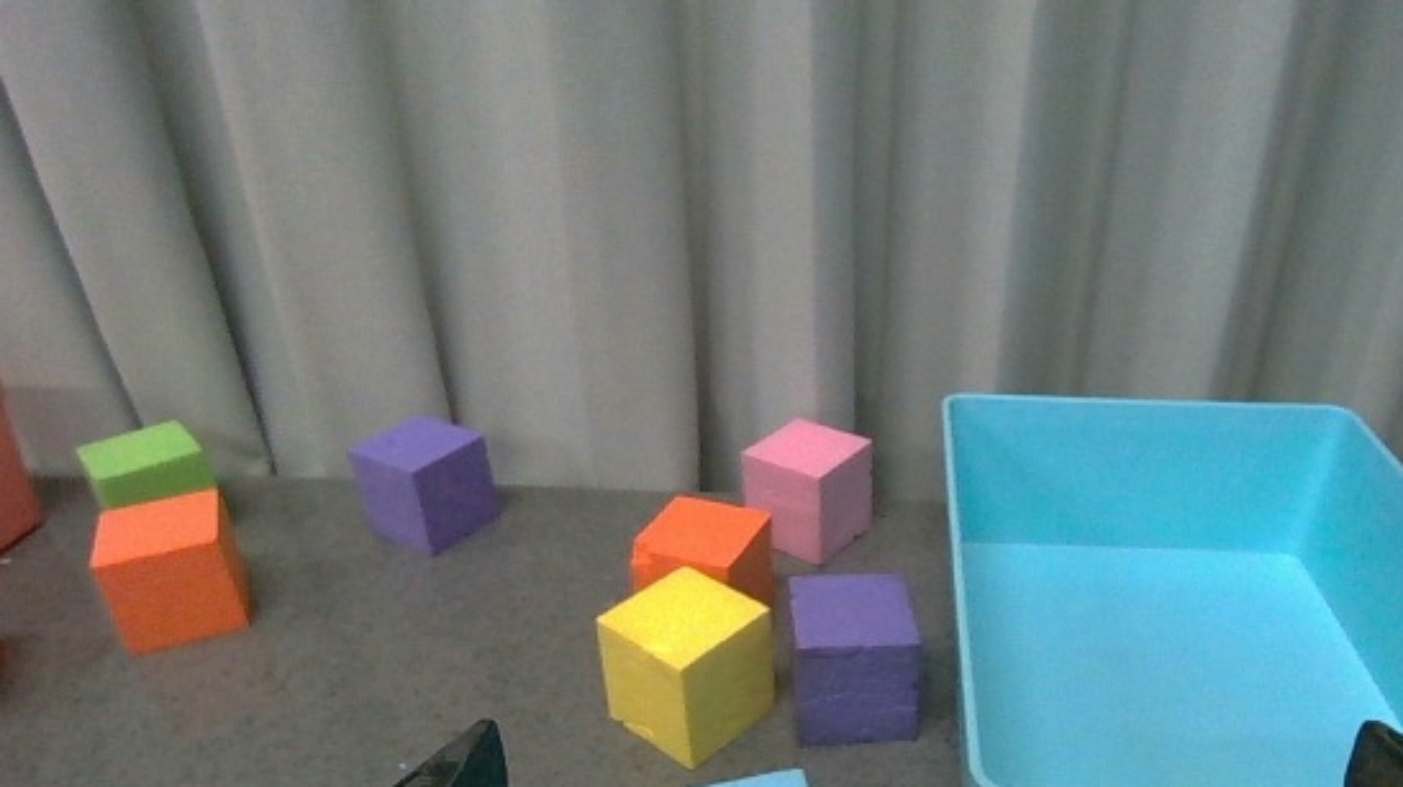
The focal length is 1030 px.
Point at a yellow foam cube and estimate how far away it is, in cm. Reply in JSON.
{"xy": [686, 649], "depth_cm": 45.2}
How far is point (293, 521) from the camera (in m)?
0.621
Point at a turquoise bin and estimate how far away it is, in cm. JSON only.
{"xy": [1124, 624], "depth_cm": 56.9}
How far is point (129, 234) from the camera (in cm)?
61.0
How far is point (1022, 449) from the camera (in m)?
0.621
